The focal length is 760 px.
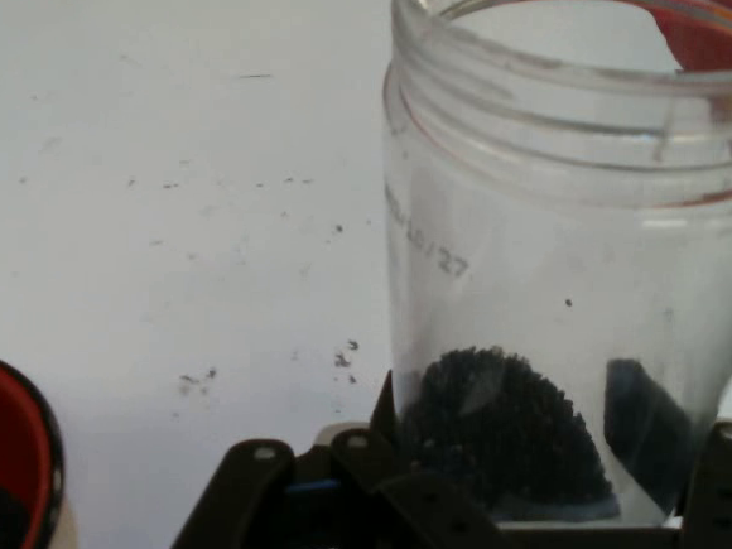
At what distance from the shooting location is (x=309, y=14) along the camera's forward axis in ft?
1.957

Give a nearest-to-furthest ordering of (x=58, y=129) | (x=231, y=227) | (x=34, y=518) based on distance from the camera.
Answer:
(x=34, y=518), (x=231, y=227), (x=58, y=129)

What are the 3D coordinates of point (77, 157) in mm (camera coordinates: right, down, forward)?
(-184, -75, 491)

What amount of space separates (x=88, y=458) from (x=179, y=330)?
0.076m

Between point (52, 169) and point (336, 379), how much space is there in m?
0.251

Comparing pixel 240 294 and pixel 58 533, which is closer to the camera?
pixel 58 533

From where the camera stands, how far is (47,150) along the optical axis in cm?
49.9

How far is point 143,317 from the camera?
15.49 inches

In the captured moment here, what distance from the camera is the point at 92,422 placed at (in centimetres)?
35.2

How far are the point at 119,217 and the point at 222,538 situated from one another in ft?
1.223

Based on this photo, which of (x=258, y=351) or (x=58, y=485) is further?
(x=258, y=351)

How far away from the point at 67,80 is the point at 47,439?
35.8cm

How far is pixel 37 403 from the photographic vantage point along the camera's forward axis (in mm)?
287

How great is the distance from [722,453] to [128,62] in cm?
53.4

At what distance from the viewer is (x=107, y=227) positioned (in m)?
0.443

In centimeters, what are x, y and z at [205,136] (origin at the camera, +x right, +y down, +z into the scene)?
(-10.4, -8.9, 49.7)

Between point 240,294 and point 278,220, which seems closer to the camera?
point 240,294

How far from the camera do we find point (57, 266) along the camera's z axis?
424mm

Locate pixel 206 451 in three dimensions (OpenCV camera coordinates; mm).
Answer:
(-70, 77, 336)

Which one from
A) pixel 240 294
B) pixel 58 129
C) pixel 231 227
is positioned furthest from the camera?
pixel 58 129

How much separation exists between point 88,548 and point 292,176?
23.8 cm

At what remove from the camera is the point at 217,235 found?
1.416ft

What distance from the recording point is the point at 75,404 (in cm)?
35.9
